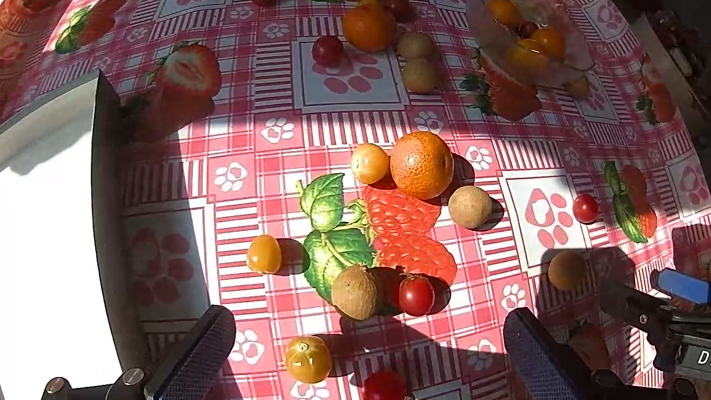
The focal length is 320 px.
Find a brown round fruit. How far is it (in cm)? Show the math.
Location: (354, 293)
Opposite edges: (338, 274), (375, 311)
Apparent size = √((375 − 338)² + (311 − 274)²) = 52 px
Real size ≈ 2.4 cm
Depth = focal length × real size ÷ apparent size = 320 × 2.4 ÷ 52 = 14.8 cm
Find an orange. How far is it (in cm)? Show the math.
Location: (421, 159)
Opposite edges: (421, 132), (421, 199)
Apparent size = 199 − 132 = 67 px
Real size ≈ 3.6 cm
Depth = focal length × real size ÷ apparent size = 320 × 3.6 ÷ 67 = 17.2 cm
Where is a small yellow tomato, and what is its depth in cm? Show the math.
Location: (264, 258)
Opposite edges: (264, 234), (264, 273)
Apparent size = 273 − 234 = 39 px
Real size ≈ 1.9 cm
Depth = focal length × real size ÷ apparent size = 320 × 1.9 ÷ 39 = 15.6 cm
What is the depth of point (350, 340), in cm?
15.8
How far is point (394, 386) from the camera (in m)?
0.14
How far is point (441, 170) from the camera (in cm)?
16.4
